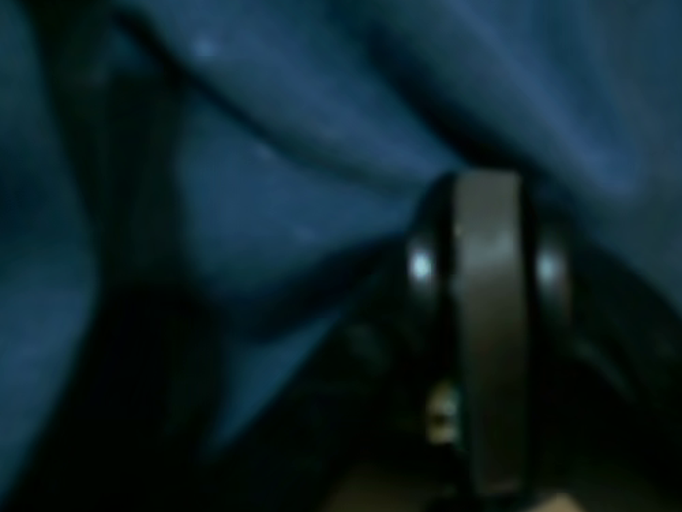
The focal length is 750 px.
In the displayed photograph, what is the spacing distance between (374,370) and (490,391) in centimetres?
1.9

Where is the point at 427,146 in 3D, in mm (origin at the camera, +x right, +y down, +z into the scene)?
(13, -16, 110)

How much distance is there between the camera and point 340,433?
0.230ft

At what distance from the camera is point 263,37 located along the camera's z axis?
0.373 ft

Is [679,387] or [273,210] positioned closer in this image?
[679,387]

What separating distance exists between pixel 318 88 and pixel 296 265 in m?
0.03

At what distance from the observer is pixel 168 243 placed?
0.11 meters

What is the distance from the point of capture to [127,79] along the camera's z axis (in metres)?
0.12

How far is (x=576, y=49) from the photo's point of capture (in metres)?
0.11

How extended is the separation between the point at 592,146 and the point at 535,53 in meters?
0.02

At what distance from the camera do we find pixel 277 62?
0.11 meters

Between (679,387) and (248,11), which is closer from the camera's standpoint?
(679,387)

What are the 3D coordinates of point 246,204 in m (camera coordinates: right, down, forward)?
(-0.013, -0.007, 0.114)

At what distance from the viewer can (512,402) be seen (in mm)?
89

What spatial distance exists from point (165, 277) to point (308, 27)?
0.135 ft

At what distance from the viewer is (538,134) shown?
0.341ft

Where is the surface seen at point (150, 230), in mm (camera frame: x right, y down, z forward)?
(-26, -3, 115)

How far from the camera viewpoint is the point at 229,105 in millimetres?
115

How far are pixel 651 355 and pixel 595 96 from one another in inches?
1.89

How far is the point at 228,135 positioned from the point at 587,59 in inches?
2.11
